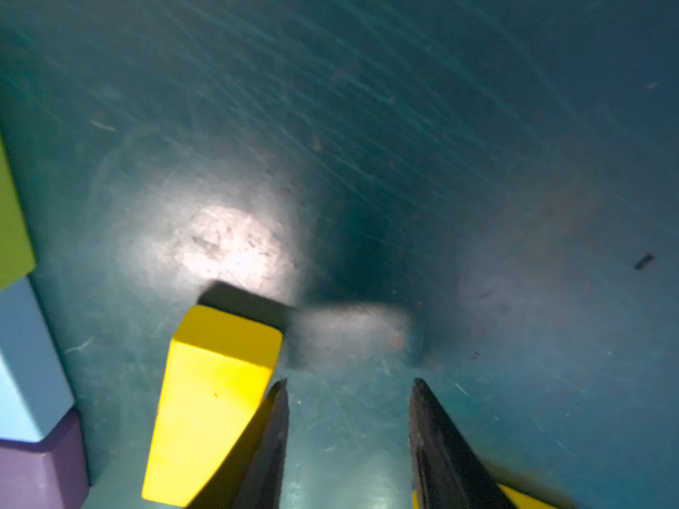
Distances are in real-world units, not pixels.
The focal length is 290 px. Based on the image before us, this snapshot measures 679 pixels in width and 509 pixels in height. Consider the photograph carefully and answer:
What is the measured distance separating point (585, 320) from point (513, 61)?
0.081m

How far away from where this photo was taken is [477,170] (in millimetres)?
73

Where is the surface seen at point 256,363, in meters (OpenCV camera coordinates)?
(-0.025, 0.030, 0.086)

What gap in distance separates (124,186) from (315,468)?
0.132 metres

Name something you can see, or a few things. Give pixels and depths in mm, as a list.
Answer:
- inner orange-yellow block (208, 397): 91 mm

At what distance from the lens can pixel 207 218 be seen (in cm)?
7.9

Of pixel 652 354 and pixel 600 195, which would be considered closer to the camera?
pixel 600 195

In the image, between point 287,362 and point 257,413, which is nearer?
point 257,413

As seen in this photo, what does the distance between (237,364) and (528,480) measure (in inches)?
5.87

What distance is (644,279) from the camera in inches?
3.44

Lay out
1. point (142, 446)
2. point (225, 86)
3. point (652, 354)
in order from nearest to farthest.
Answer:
point (225, 86), point (652, 354), point (142, 446)

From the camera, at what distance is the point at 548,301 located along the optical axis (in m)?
0.092

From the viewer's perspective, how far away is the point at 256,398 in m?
0.091

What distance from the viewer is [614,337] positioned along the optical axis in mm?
98

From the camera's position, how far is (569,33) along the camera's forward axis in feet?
0.195

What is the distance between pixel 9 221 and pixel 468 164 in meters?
0.120

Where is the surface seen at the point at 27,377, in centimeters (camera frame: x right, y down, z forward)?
(-9.9, 3.6, 9.3)

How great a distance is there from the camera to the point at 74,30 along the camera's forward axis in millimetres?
60
